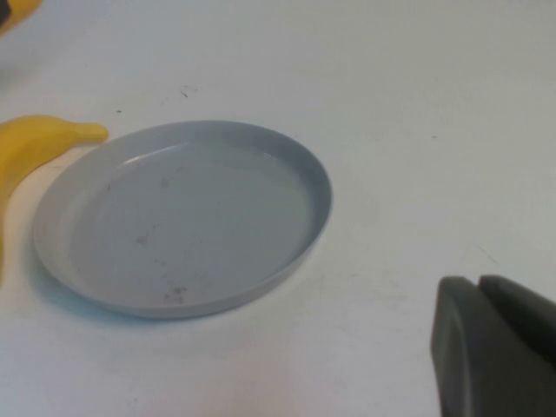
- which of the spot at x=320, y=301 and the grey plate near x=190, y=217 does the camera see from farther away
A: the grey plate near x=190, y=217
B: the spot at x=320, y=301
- A
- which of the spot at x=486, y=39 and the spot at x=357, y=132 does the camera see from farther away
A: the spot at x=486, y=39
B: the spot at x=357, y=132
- A
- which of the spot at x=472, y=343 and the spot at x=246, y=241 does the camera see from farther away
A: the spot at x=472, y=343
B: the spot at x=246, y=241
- B
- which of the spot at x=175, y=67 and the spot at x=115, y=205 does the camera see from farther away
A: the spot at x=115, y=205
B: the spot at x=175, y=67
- B
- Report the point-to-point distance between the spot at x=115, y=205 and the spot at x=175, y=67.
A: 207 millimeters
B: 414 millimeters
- A
